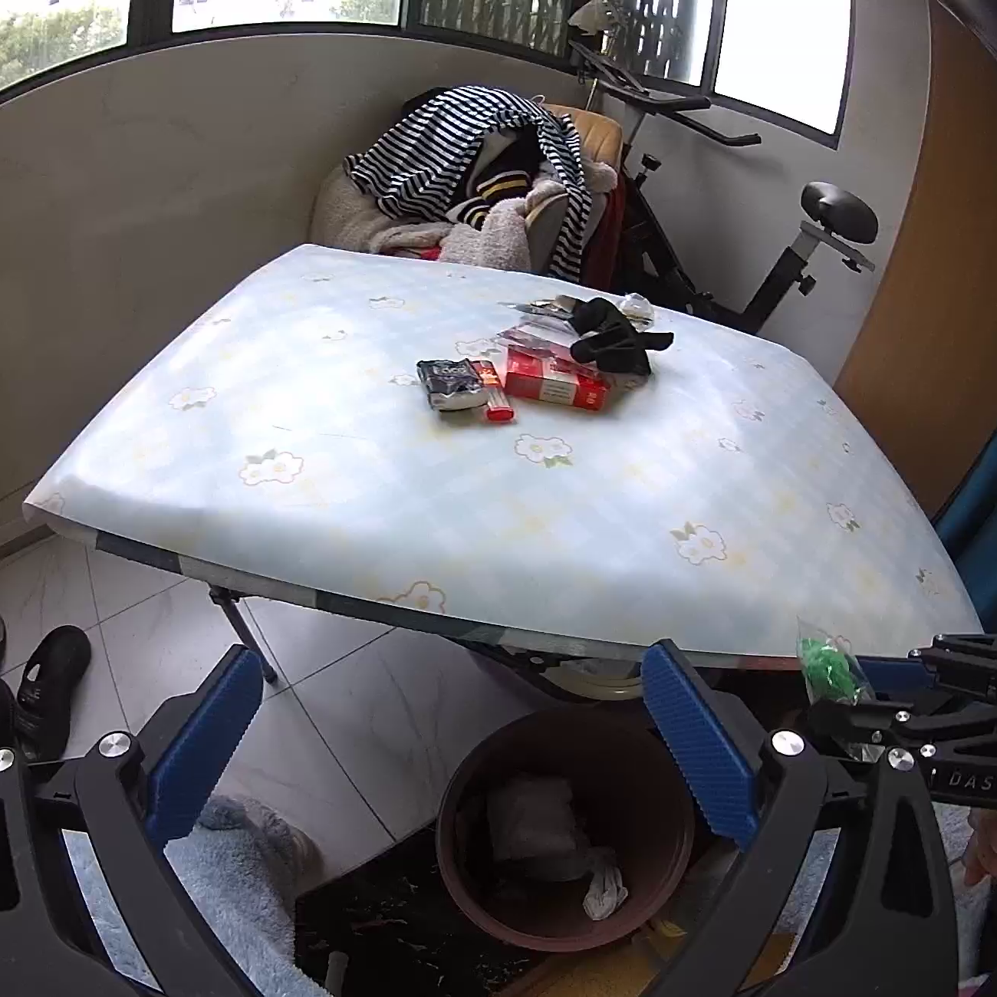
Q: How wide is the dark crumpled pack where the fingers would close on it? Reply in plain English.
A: Best guess: 4.8cm.
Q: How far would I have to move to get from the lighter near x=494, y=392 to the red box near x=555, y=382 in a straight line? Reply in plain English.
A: Close to 5.3cm.
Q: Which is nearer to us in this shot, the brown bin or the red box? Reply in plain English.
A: That would be the red box.
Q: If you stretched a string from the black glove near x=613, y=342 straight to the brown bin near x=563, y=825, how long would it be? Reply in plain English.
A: ~53.9cm
